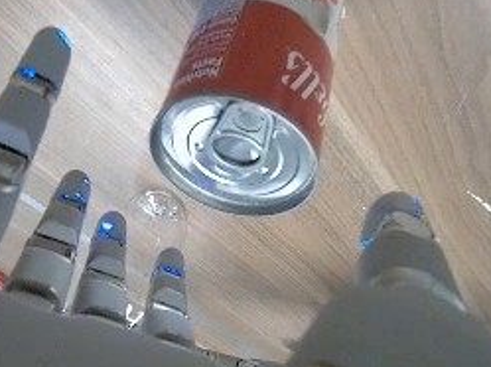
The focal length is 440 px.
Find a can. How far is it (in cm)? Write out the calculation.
Position in the image: (239, 123)
Opposite edges: (183, 58), (331, 82)
Size in the image = sqrt((331 - 183)^2 + (82 - 58)^2) = 150 px
Actual size ≈ 5.8 cm
Distance from the camera = focal length * actual size / size in the image = 440 * 5.8 / 150 = 17.0 cm
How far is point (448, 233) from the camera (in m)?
0.33
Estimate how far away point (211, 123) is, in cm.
16.5
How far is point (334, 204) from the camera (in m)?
0.34
